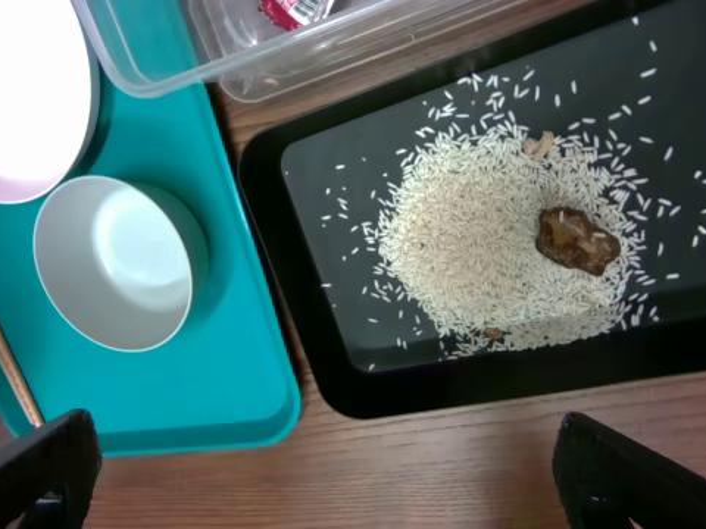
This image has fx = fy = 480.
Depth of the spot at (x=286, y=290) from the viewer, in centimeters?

Roughly 29.8 centimeters.

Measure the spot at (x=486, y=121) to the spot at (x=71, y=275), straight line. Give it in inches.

About 11.6 inches, straight-line.

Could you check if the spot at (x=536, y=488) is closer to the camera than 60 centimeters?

Yes.

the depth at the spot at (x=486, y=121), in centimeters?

Roughly 27.1 centimeters.

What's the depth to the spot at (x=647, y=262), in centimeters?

Its depth is about 27.5 centimeters.

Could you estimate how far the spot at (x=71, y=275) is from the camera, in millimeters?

Close to 329 millimeters.

